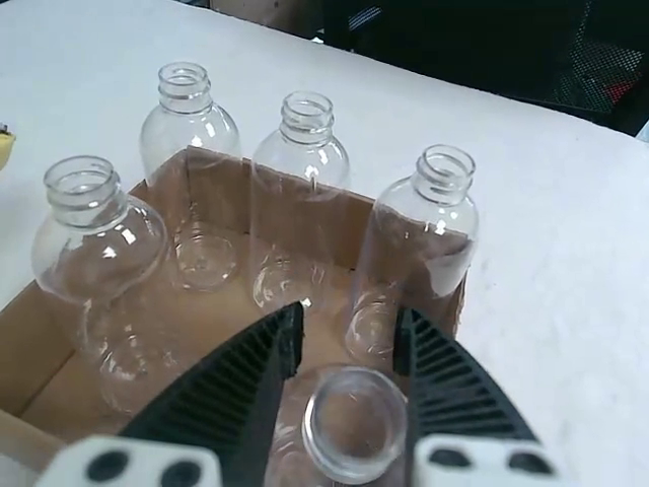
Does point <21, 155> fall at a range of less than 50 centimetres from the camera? Yes.
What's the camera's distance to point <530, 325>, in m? 0.249
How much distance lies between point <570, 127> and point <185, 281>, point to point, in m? 0.334
